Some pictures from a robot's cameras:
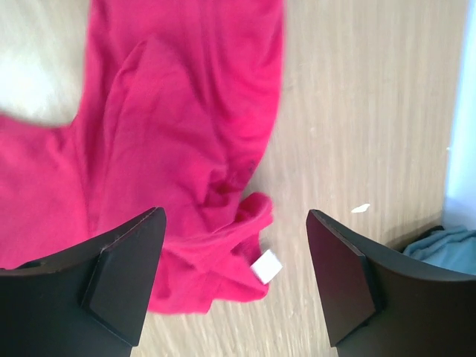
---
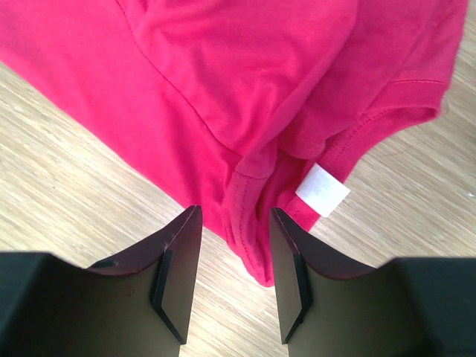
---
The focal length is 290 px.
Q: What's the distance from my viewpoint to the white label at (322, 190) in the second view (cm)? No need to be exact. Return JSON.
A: {"answer_cm": 19}
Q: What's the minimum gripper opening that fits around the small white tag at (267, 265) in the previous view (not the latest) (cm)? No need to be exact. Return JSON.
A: {"answer_cm": 3}
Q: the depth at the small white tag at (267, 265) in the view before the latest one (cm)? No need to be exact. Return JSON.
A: {"answer_cm": 32}
